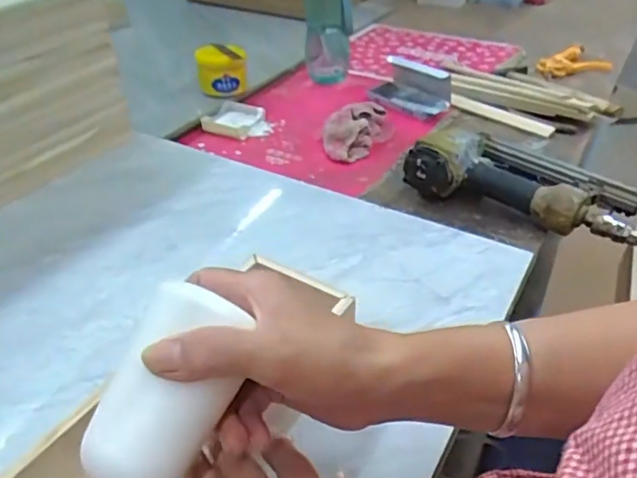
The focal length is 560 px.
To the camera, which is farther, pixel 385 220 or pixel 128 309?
pixel 385 220

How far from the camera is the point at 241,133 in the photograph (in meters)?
0.825

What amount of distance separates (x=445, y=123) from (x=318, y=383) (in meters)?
0.668

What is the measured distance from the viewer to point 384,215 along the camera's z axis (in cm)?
62.1

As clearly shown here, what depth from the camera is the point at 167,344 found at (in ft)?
0.823

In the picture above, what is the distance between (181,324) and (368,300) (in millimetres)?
273

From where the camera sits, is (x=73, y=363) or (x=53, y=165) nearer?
(x=73, y=363)

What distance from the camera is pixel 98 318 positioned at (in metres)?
0.491

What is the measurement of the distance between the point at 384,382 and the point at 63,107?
0.584m

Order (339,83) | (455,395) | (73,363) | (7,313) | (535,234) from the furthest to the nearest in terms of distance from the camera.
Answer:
(339,83) > (535,234) > (7,313) > (73,363) > (455,395)

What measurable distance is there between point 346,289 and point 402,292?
5.2 cm

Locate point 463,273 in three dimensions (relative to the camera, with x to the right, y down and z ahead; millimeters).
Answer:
(141, 34, 540)

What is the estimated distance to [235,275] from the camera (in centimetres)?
31.1

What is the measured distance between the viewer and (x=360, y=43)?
1.155 meters

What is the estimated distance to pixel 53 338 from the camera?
1.547 feet

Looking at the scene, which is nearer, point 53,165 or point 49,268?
point 49,268

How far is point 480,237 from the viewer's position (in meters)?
0.590

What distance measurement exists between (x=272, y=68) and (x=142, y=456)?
3.799 ft

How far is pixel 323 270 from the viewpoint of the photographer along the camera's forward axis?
21.64 inches

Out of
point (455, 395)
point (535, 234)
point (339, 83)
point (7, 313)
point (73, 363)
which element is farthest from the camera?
point (339, 83)

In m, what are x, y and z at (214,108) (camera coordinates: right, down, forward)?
(-0.163, -0.206, 0.872)

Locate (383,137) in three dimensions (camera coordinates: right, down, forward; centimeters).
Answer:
(9.4, -14.7, 80.4)

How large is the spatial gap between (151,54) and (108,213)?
0.478 m
